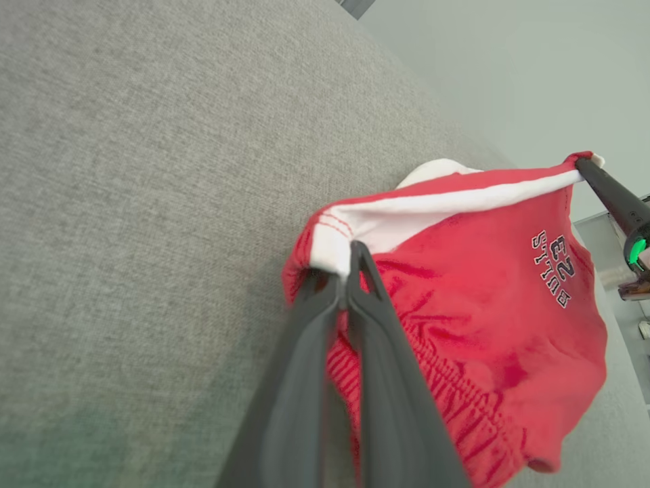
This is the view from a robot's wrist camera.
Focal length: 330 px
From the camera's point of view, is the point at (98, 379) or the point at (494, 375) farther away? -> the point at (494, 375)
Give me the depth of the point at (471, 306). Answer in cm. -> 17.4 cm
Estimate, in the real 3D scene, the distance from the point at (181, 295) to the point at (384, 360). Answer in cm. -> 6.7 cm
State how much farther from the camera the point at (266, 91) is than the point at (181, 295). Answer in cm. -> 5.3 cm
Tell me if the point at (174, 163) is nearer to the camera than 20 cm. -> yes
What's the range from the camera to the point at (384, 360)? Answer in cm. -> 6.6 cm
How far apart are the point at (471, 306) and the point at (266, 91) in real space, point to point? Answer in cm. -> 15.1 cm
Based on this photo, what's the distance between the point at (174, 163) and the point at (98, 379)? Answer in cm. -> 6.9 cm
